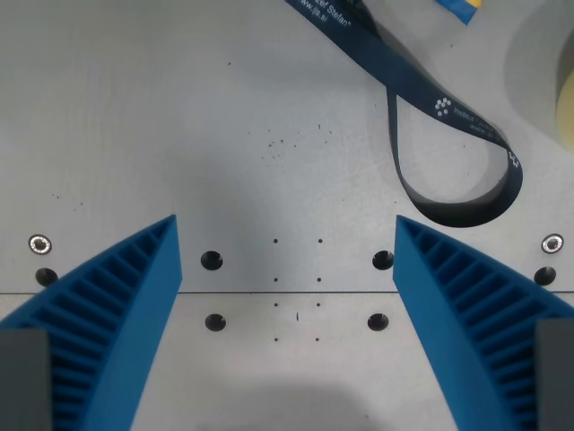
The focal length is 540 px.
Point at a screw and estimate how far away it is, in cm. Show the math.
Position in the image: (39, 243)
Edges: (29, 244), (51, 244)
Apparent size = 51 - 29 = 22 px
Physical size ~ 1.8 cm
Depth = focal length * physical size / apparent size = 540 * 1.8 / 22 = 44.2 cm
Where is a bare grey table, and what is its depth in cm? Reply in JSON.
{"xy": [134, 135], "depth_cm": 39.8}
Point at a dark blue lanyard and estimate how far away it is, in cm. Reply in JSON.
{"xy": [420, 88], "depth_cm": 37.1}
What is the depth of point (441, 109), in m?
0.380
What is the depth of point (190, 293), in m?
0.458
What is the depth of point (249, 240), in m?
0.437
